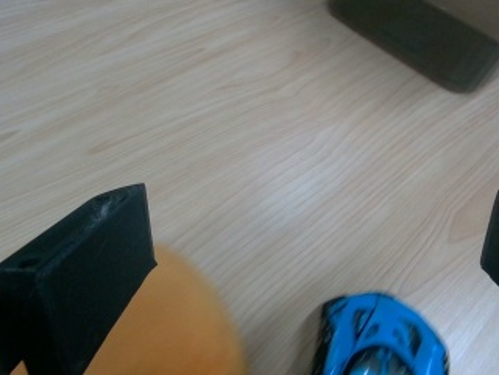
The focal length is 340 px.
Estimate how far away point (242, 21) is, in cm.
36.8
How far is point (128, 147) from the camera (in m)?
0.263
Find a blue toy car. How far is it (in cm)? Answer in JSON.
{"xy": [378, 339], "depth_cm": 17.8}
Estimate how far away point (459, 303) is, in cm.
21.5
